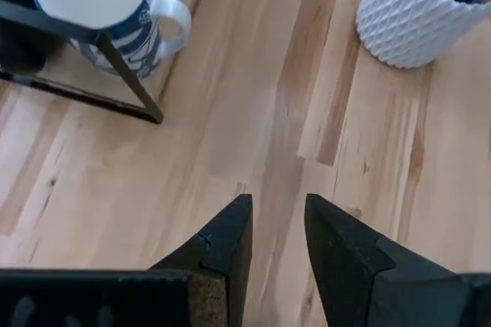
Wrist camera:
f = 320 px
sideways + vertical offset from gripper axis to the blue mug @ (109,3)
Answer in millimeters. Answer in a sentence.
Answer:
The alignment correction needed for the blue mug @ (109,3) in the tool frame is 116 mm to the left and 80 mm up.
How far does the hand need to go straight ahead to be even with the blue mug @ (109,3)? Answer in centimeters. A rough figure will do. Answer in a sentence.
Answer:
The fingertips would draw level with the blue mug @ (109,3) after a forward move of 15 cm.
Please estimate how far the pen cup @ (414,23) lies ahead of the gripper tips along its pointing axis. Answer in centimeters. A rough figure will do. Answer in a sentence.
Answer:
Ignoring sideways offset, the pen cup @ (414,23) is ahead of the fingertips along the gripper's axis by 25 cm.
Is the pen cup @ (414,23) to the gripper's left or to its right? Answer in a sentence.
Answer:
For alignment with the pen cup @ (414,23), the direction of travel is right.
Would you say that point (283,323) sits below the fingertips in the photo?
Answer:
Yes.
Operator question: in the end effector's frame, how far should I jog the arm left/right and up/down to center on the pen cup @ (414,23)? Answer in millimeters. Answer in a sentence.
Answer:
The sideways and vertical offset from the gripper's axis to the pen cup @ (414,23) is 151 mm to the right and 71 mm up.
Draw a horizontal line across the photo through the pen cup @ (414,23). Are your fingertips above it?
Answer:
No.
